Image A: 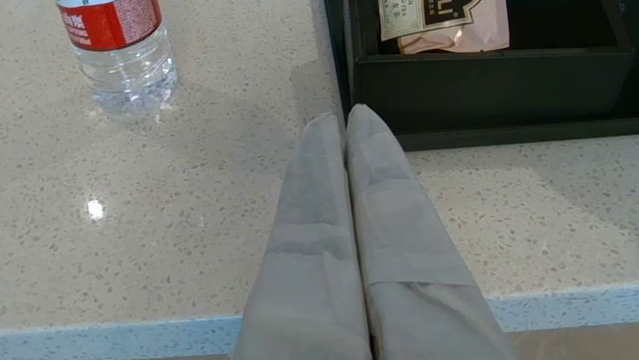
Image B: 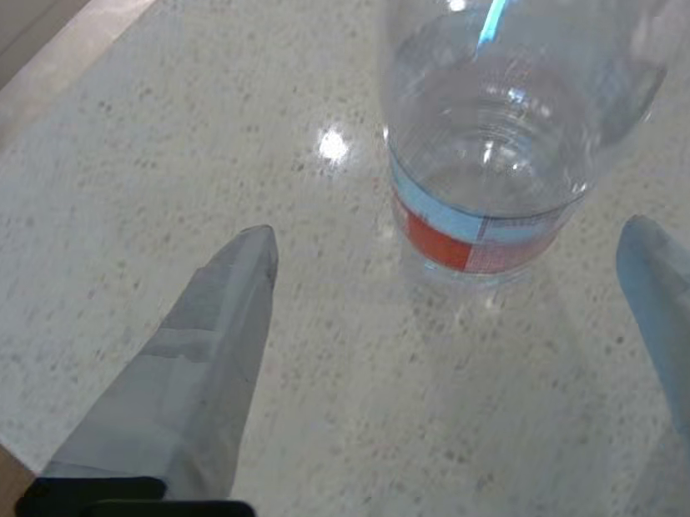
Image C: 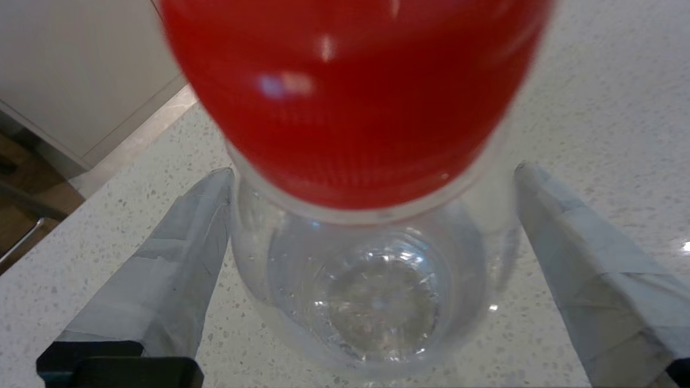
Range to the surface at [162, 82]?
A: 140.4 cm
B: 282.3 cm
A: 140.4 cm
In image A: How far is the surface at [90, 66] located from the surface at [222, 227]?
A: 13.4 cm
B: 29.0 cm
A: 13.4 cm
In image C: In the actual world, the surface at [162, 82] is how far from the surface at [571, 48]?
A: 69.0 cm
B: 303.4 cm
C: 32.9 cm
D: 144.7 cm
D: 144.7 cm
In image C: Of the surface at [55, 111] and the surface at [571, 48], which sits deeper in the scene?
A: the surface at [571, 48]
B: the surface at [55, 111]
B: the surface at [55, 111]
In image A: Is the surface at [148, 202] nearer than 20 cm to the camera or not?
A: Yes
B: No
B: No
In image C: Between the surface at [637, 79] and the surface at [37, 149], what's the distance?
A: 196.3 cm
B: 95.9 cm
A: 196.3 cm
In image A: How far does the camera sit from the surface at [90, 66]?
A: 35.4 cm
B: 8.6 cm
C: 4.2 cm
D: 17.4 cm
A: 35.4 cm
